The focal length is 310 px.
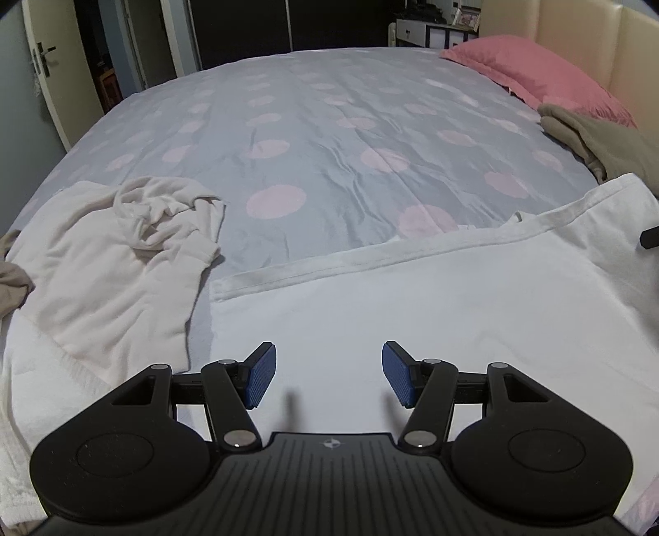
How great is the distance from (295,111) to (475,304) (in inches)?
19.93

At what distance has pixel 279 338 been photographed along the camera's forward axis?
0.240 m

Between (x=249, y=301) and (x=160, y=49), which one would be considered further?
(x=160, y=49)

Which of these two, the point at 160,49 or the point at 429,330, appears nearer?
the point at 429,330

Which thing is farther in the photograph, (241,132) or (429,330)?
(241,132)

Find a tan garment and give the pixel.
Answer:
[597, 140]

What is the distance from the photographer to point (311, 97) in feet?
2.003

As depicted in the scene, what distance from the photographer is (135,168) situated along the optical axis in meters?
0.469

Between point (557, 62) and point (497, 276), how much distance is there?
1010 millimetres

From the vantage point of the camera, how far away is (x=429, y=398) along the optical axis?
0.083 m

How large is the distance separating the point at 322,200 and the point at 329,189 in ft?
0.079

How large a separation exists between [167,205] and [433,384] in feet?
1.180

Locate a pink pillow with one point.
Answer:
[527, 66]

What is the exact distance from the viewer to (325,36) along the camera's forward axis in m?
1.545

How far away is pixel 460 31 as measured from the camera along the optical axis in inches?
45.93

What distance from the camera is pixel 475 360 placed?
0.218m

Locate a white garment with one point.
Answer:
[412, 297]

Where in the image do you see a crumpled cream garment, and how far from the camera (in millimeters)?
(123, 248), 282 millimeters

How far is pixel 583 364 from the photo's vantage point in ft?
0.682

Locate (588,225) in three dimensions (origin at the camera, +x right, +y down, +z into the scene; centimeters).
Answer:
(35.5, -7.5, 31.9)

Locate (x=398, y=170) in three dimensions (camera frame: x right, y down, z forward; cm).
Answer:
(8.8, -14.4, 39.3)
